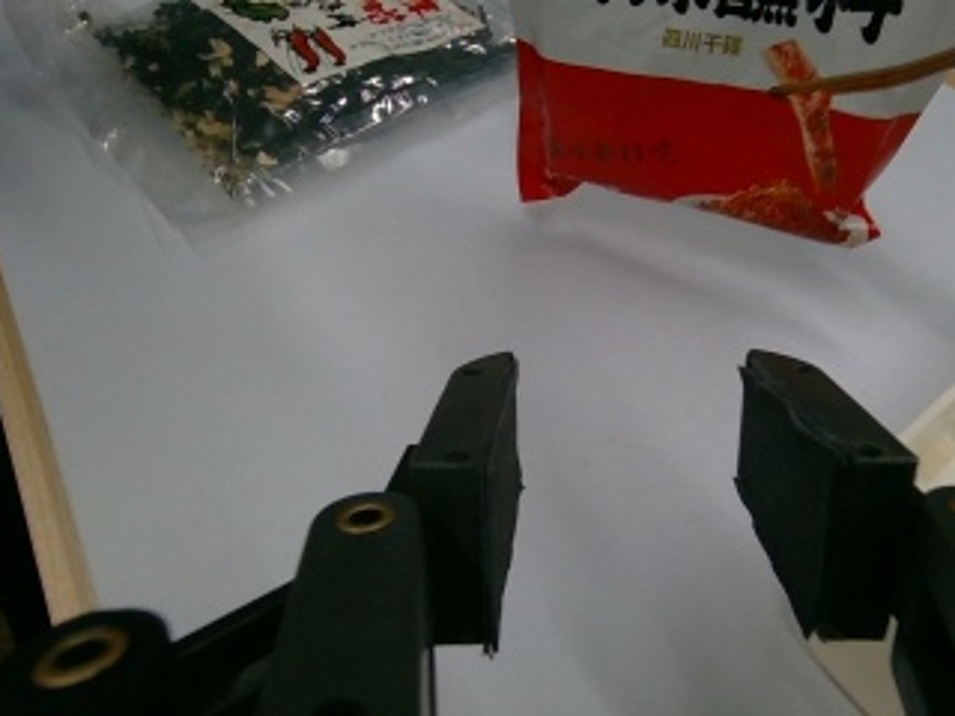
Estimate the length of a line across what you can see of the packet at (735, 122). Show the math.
Real size ≈ 14.1 cm
Endpoints: (520, 122), (917, 122)
Size in the image = 917 − 520 = 397 px
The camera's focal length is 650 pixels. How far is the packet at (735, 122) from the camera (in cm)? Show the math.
Depth = focal length × real size ÷ size in the image = 650 × 14.1 ÷ 397 = 23.1 cm
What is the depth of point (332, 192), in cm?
29.6
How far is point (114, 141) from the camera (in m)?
0.295
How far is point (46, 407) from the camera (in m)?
0.216
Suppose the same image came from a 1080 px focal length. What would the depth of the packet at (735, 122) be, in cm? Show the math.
Depth = focal length × real size ÷ size in the image = 1080 × 14.1 ÷ 397 = 38.4 cm
